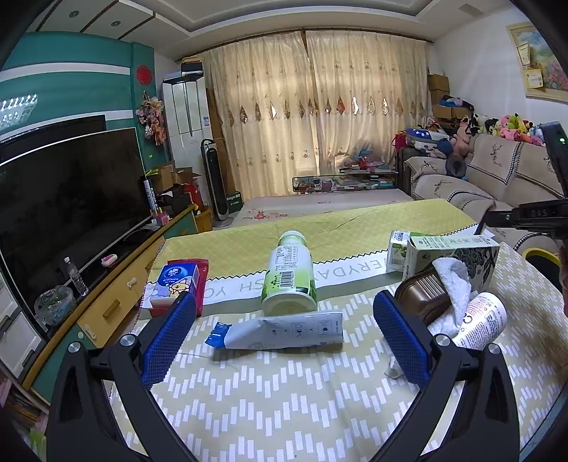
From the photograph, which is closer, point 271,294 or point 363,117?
point 271,294

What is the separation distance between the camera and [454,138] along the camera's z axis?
5.595 feet

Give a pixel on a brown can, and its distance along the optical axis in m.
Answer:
(422, 293), 0.140 m

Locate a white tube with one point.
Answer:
[483, 320]

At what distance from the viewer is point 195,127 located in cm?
214.7

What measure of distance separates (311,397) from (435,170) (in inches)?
88.98

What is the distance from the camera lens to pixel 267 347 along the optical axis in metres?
0.181

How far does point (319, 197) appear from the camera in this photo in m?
2.323

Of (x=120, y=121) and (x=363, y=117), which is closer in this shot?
(x=120, y=121)

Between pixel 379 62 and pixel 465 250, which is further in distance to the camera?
pixel 379 62

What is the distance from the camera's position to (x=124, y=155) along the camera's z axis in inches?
54.46

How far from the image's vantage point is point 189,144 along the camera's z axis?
85.84 inches

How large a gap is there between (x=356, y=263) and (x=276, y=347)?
6.60 inches

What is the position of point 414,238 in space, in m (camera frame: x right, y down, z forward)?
(0.137, 0.004, 0.197)

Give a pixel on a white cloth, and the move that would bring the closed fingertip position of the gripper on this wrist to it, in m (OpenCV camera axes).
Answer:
(453, 284), offset (0.134, 0.005, -0.002)

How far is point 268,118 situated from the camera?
2504mm

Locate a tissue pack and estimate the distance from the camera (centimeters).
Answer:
[178, 281], 25.0 centimeters

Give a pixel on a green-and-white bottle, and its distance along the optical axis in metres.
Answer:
(289, 275), 0.202 metres

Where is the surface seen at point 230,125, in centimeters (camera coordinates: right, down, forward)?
(-67.0, -141.1, 253.6)

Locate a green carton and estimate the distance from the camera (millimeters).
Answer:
[451, 252], 165 millimeters

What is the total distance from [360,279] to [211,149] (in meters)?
2.265

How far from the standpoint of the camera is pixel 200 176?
89.24 inches

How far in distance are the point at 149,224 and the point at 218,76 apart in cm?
209.4
